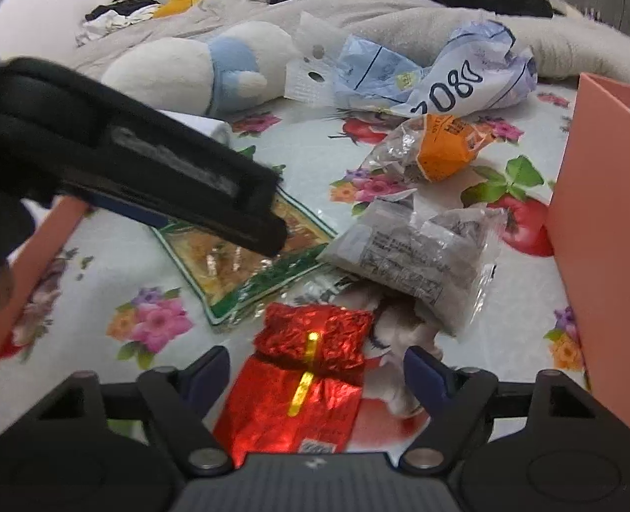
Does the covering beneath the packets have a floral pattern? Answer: Yes, the covering is printed with flowers.
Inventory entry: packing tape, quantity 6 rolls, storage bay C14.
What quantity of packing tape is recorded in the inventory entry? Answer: 6 rolls
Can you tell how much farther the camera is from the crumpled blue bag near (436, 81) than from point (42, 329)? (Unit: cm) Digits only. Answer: 10.5
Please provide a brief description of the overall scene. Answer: Several packets and wrappers lie on a white surface decorated with flowers and fruit, with a plush toy and rumpled fabric behind them. Dark gripper parts extend into the view from the left and along the bottom edge. A salmon-coloured panel stands at the right side.
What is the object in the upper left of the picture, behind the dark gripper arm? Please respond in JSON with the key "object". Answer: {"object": "white and light blue plush toy"}
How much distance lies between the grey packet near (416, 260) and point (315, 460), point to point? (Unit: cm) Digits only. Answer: 14.0
